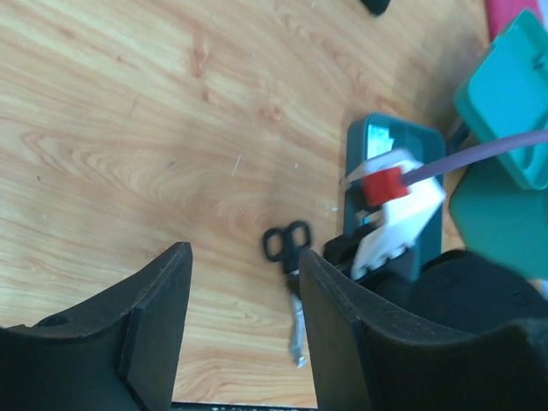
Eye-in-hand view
Q: camera to the spot at pixel (384, 262) distance pls
Tell me briefly.
A: 268 mm from the camera.
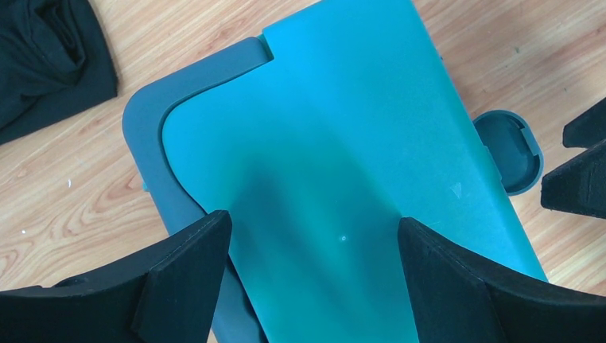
Q: camera to the spot at pixel (176, 335) distance pls
Tell me briefly.
A: 95 mm from the camera.
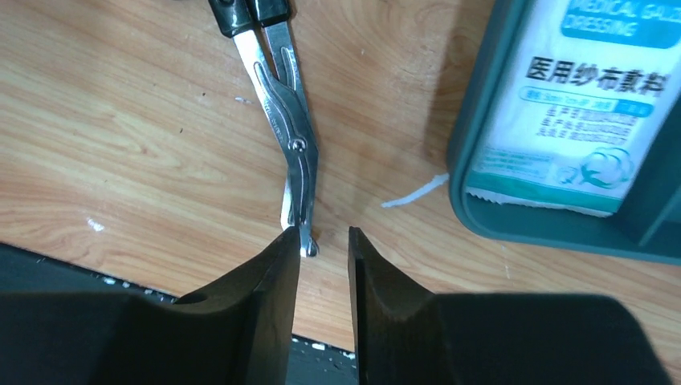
Q: camera to the spot at pixel (332, 182) distance pls
Tell me briefly.
A: 149 mm from the camera.
